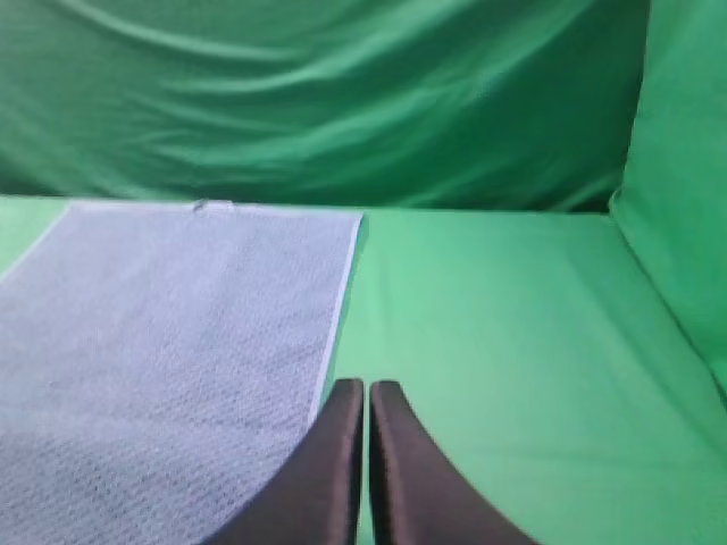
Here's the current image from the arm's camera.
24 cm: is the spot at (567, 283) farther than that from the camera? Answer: yes
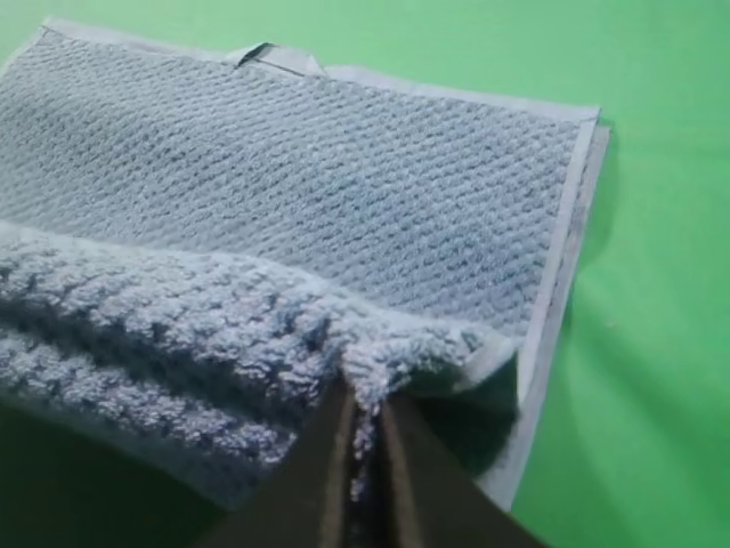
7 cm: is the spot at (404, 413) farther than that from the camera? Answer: yes
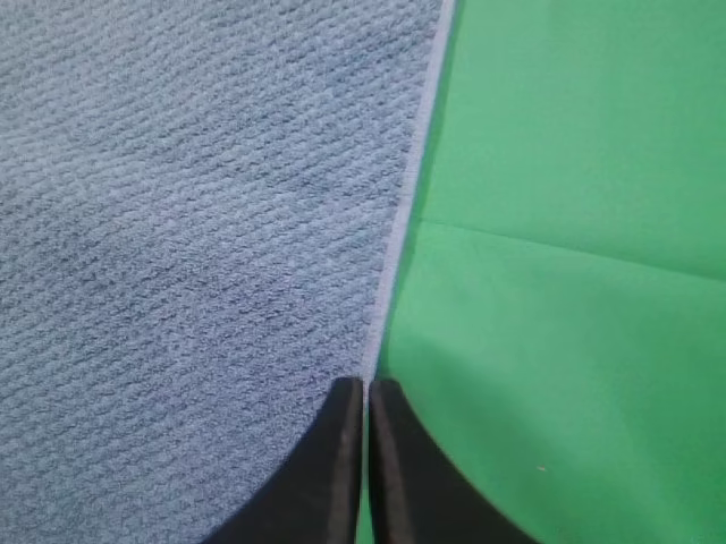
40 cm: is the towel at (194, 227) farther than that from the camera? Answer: no
